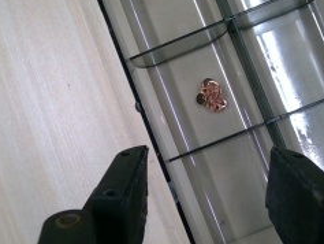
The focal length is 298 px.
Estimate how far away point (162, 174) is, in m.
0.186
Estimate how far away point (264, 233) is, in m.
0.181
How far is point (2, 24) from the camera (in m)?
0.192
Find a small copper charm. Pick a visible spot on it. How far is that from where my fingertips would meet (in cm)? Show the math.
Where the fingertips would meet: pixel (202, 163), depth ≈ 11.2 cm
Small copper charm: pixel (211, 95), depth ≈ 18.3 cm
Ahead = object depth - fingertip depth = 18.3 - 11.2 = 7.1 cm
Right of the fingertips ≈ 1.1 cm
Down from the fingertips ≈ -3.8 cm
Total distance = sqrt(ahead^2 + right^2 + down^2) = sqrt(7.1^2 + 1.1^2 + (-3.8)^2) = 8.1 cm
